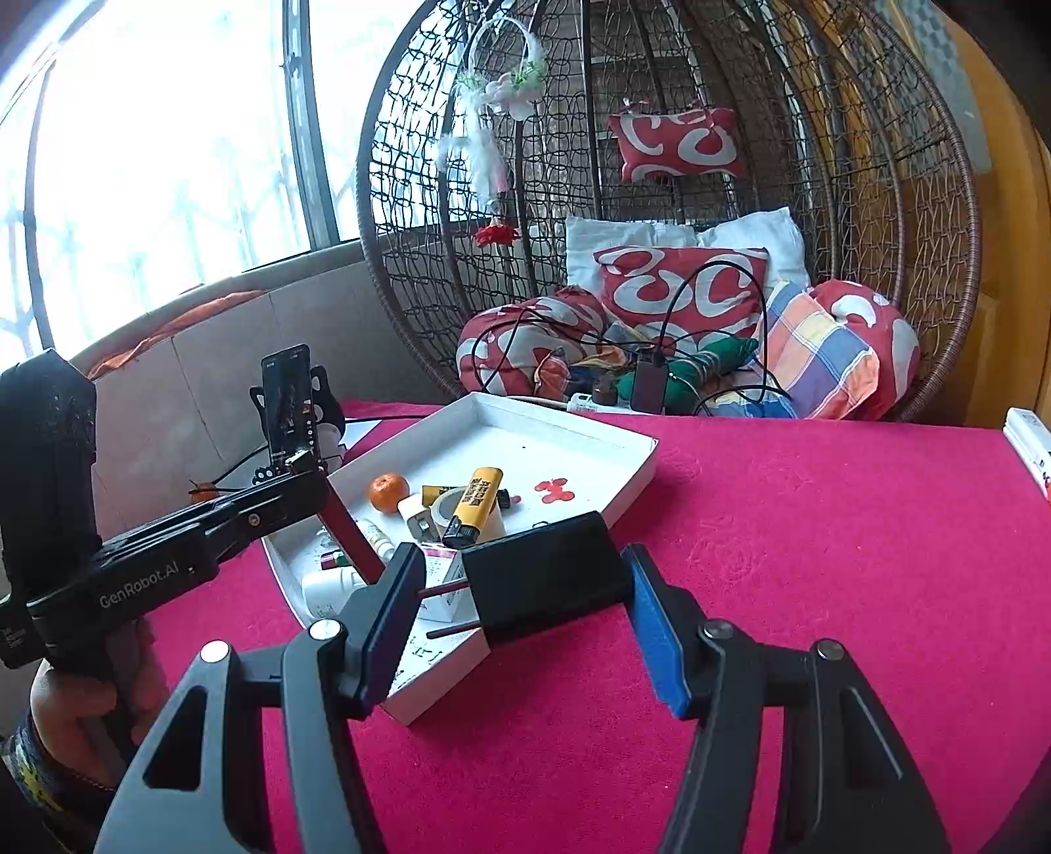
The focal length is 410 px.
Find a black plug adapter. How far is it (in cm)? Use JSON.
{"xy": [538, 579], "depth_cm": 10.3}
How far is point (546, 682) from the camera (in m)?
0.21
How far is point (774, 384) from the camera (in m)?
0.49
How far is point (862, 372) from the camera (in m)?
0.33
